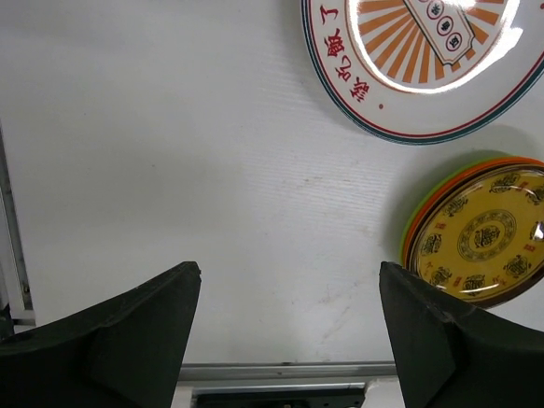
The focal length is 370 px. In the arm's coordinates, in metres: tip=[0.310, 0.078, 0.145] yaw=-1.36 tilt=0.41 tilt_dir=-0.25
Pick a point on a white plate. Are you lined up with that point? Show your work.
White plate: at (422, 72)
Going straight down, the gripper lands at: (257, 160)
Offset right in the image ~ 0.113 m
Offset up in the image ~ 0.058 m
Image right, in the arm's axes = (cos(yaw), sin(yaw)) = (cos(-1.36), sin(-1.36)) = (0.209, -0.978)
Image up, in the arm's axes = (-sin(yaw), cos(yaw)) = (0.978, 0.209)
Move = offset right * image right + offset up * image up = 0.113 * (0.209, -0.978) + 0.058 * (0.978, 0.209) = (0.080, -0.098) m
Target = tip + move = (0.310, 0.078) + (0.080, -0.098) = (0.390, -0.020) m
Length of the move = sqrt(0.080**2 + (-0.098)**2) = 0.127 m
Lined up (within 0.02 m)? 0.127 >= 0.02, so no
